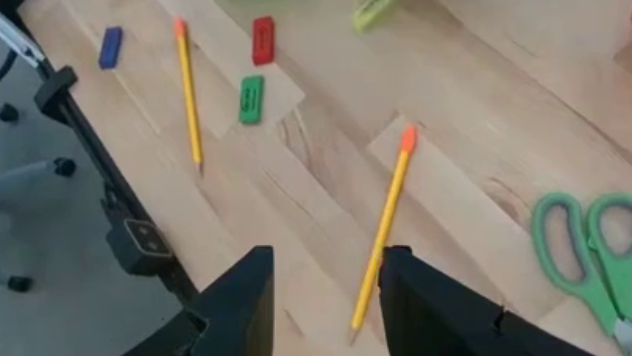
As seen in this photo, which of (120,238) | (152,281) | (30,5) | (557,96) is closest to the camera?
(557,96)

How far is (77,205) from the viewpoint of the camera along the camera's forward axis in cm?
158.9

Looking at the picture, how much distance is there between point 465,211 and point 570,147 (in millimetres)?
90

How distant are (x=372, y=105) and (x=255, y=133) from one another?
114mm

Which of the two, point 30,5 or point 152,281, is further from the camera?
point 152,281

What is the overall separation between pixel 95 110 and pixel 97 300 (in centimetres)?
109.2

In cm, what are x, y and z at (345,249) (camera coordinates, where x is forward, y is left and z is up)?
(42.7, -2.4, -6.0)

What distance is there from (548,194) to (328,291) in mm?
186

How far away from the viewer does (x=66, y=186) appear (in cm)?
162.3

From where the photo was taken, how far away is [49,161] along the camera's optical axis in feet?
5.31

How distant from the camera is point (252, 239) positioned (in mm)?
457

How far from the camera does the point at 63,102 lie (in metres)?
0.58

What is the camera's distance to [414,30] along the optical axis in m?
0.46

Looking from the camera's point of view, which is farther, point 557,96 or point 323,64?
point 323,64

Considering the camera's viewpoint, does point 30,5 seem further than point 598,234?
Yes

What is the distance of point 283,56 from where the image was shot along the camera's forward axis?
0.50 metres

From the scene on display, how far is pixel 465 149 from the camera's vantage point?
418 millimetres

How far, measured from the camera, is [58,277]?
60.66 inches

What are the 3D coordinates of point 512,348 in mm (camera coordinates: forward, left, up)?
(65, -25, -22)

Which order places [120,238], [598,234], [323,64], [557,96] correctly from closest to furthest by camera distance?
[598,234]
[557,96]
[120,238]
[323,64]

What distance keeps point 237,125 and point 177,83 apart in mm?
94

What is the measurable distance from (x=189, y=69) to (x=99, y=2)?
0.599 ft

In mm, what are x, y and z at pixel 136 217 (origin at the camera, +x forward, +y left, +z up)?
(503, 183, -40)
